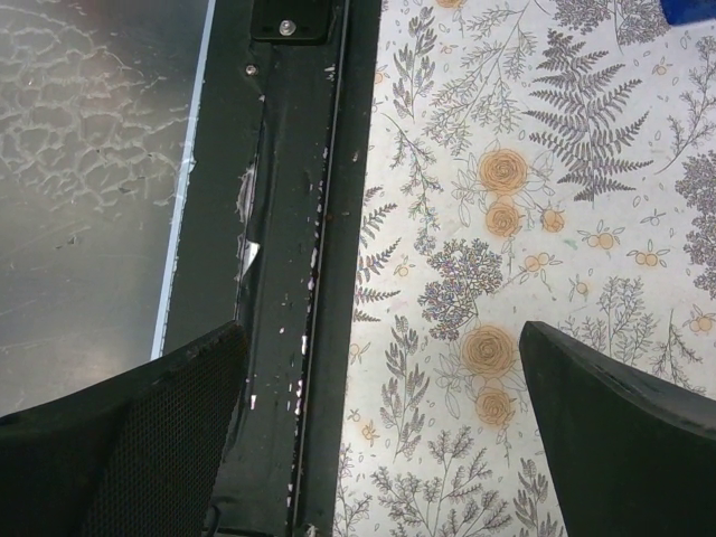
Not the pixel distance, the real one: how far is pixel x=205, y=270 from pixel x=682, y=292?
About 380 millimeters apart.

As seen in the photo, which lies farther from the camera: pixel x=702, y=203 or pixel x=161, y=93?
Farther: pixel x=161, y=93

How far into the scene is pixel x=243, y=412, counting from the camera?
Its depth is about 385 millimeters.

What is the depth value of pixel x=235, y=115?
I'd say 434 millimeters.

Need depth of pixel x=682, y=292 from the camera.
353 millimeters or so.

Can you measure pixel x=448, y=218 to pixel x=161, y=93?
Around 284 millimeters.

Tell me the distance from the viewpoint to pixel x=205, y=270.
That's 411 millimeters.

